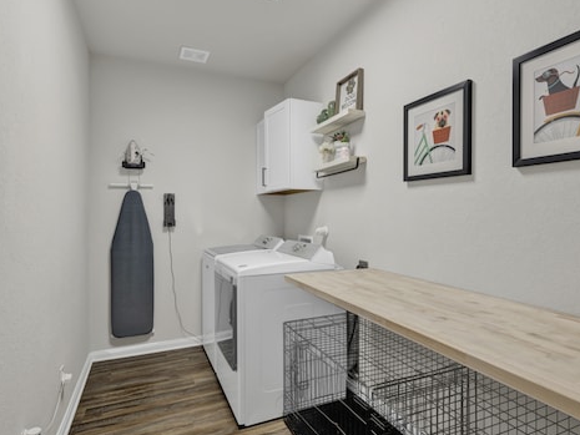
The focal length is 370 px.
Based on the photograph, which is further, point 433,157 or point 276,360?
point 276,360

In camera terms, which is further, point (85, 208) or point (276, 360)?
point (85, 208)

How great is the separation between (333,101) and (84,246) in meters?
2.15

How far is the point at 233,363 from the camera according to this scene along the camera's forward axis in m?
2.22

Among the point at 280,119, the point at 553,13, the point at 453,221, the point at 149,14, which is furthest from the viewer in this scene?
the point at 280,119

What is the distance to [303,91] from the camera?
10.6 feet

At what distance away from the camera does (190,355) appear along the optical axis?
318 cm

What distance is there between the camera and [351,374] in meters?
2.24

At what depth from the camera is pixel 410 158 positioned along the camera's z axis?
1960 mm

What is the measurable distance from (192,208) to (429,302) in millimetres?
2505

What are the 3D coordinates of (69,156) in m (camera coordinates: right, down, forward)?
(-1.31, -0.37, 2.27)

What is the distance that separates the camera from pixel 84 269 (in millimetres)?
2858

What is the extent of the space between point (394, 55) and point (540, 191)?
120 centimetres

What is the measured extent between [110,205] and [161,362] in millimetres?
1360

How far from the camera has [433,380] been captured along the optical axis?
174cm

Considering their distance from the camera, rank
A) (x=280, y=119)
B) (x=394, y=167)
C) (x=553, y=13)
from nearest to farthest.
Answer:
(x=553, y=13) → (x=394, y=167) → (x=280, y=119)

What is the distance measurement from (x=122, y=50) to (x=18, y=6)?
1819 mm

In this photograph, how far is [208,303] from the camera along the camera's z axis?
2936 millimetres

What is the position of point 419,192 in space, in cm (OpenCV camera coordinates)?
(70, -13, 191)

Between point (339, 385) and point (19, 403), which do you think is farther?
point (339, 385)

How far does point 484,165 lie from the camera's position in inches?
60.8

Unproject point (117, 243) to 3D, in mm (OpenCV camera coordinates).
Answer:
(-1413, 215, 3146)

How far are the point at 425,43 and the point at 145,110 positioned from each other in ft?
7.92
